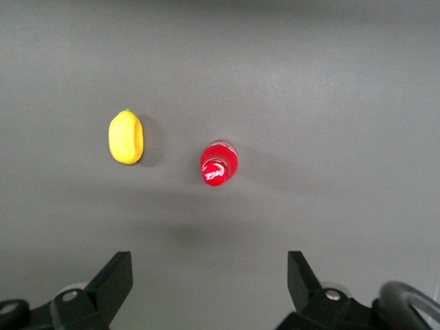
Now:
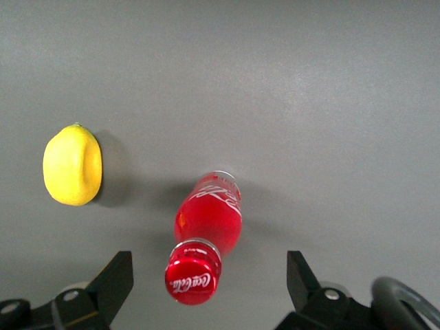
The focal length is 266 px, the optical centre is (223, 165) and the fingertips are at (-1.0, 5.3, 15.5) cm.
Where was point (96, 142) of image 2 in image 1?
[139, 122]
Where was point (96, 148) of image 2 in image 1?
[140, 125]
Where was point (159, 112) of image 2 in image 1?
[181, 100]
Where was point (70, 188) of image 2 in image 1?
[127, 150]
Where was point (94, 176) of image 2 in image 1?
[139, 144]
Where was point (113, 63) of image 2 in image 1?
[149, 67]
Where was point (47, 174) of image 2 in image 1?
[111, 142]
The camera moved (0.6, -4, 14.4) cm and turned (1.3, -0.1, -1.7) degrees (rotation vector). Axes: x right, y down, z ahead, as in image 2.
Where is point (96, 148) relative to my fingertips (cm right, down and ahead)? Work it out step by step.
Match in image 1: (140, 125)
Lens distortion: small
With the camera's turn undone = (140, 125) rotated by (-1.3, 0.1, 1.7) degrees = (142, 129)
Parallax in x = 142 - 96 = 46 px
Pixels from centre = 142 - 223 = -81 px
Depth = (focal length × move right - pixels from centre × move ahead) / parallax = (266 × 0.6 - (-81) × 14.4) / 46 = (159.6 - (-1166.4)) / 46 = 1326 / 46 = 28.8 cm
Right of the camera = (x - centre x) × depth / focal length = (96 - 223) × 28.8 / 266 = -13.8 cm
Down from the camera = (y - centre y) × depth / focal length = (148 - 165) × 28.8 / 266 = -1.8 cm
From the fingertips = (right, down, depth) - fingertips = (-13.8, -1.8, 28.8) - (-1.0, 5.3, 15.5) = (-12.8, -7.1, 13.3) cm
If I closed now, would that point be between the fingertips? no
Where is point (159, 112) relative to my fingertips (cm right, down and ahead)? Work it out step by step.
Match in image 1: (181, 100)
Lens distortion: small
With the camera's turn undone = (181, 100) rotated by (-1.3, 0.1, 1.7) degrees = (184, 105)
Parallax in x = 184 - 159 = 25 px
Pixels from centre = 184 - 223 = -39 px
Depth = (focal length × move right - pixels from centre × move ahead) / parallax = (266 × 0.6 - (-39) × 14.4) / 25 = (159.6 - (-561.6)) / 25 = 721.2 / 25 = 28.8 cm
Right of the camera = (x - centre x) × depth / focal length = (159 - 223) × 28.8 / 266 = -6.9 cm
Down from the camera = (y - centre y) × depth / focal length = (112 - 165) × 28.8 / 266 = -5.7 cm
From the fingertips = (right, down, depth) - fingertips = (-6.9, -5.7, 28.8) - (-1.0, 5.3, 15.5) = (-5.9, -11.0, 13.3) cm
If I closed now, would that point be between the fingertips? no
